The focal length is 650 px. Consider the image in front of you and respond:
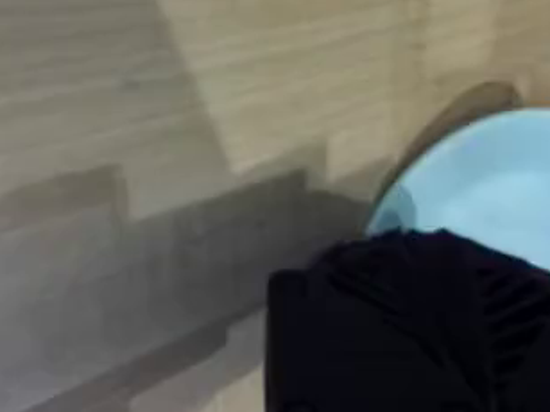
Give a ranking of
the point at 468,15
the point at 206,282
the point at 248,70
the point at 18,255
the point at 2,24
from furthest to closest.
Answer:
the point at 468,15
the point at 206,282
the point at 248,70
the point at 18,255
the point at 2,24

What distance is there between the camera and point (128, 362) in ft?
0.513

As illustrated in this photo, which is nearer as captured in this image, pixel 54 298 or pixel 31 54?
pixel 31 54

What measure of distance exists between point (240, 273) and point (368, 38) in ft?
0.226

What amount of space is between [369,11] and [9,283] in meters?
0.106

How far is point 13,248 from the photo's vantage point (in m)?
0.121

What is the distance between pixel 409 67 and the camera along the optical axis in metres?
0.185

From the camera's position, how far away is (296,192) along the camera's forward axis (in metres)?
0.173

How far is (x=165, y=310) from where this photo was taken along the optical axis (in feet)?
0.517

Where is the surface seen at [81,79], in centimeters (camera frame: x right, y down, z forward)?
(-3.5, -2.3, 11.6)

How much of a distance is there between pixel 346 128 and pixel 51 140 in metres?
0.085

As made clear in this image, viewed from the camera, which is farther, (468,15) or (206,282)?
(468,15)

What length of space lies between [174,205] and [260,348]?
0.066 meters

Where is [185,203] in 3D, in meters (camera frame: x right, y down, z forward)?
(-0.020, -0.001, 0.147)

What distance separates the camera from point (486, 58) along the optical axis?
8.31 inches

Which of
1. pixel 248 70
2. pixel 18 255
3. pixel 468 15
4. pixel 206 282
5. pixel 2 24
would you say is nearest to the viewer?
pixel 2 24

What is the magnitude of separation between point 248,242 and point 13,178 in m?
0.068

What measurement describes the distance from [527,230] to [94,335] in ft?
0.492

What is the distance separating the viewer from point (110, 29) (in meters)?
0.116

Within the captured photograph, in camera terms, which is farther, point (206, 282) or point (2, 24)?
point (206, 282)

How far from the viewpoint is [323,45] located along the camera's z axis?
0.156 m

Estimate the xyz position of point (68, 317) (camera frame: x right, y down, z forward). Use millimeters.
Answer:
(-44, 24, 137)

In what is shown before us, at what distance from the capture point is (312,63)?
15.7 cm
